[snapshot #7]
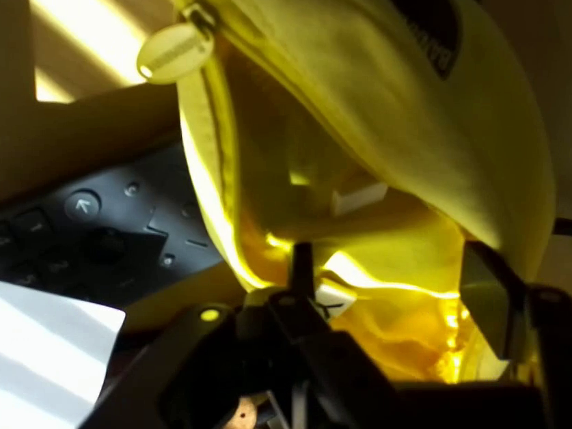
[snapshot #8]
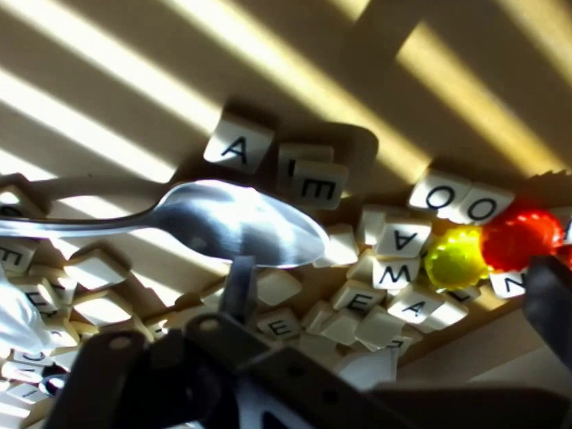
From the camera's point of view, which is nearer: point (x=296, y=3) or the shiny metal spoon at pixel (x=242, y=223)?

Point (x=296, y=3)

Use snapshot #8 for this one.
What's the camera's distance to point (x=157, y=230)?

Around 197 mm

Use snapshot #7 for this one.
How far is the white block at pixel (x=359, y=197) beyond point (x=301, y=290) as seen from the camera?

Around 35 mm

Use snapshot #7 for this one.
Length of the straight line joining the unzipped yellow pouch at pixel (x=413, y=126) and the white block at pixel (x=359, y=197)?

Around 40 mm

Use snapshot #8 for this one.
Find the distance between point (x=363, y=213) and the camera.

Around 190 mm

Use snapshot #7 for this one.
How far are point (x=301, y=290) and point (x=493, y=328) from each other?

Around 56 mm

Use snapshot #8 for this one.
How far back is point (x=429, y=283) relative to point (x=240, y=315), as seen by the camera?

Around 89 mm

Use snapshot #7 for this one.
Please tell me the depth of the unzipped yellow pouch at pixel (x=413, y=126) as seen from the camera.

Around 133 mm

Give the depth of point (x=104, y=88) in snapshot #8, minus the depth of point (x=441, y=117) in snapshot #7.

25 mm

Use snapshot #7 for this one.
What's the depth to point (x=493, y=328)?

Around 141 mm

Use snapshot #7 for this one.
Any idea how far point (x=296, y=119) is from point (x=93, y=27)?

Around 65 mm

